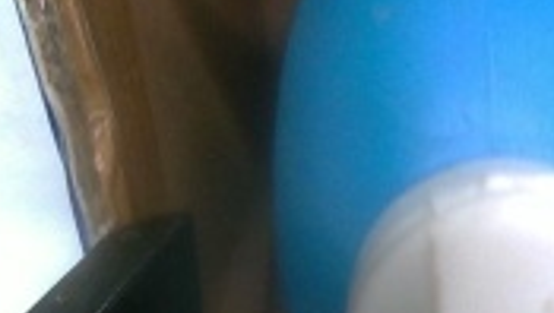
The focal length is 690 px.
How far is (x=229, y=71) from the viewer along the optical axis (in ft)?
0.572

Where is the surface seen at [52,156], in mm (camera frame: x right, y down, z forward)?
(-82, 1, 268)

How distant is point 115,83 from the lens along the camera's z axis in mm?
100

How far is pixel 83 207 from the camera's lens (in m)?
0.087

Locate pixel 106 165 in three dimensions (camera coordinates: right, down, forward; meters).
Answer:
(-0.022, 0.002, 0.094)

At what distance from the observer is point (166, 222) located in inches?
3.48

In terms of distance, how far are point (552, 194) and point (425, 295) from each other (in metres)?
0.014

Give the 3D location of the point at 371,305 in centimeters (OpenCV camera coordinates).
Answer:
(0.8, 1.3, 5.7)

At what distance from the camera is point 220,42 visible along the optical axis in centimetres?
16.8

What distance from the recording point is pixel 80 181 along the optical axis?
0.093 metres

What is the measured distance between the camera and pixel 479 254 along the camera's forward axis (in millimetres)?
56

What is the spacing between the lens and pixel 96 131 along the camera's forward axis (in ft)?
0.307

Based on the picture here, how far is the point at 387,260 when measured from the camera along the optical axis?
0.056m
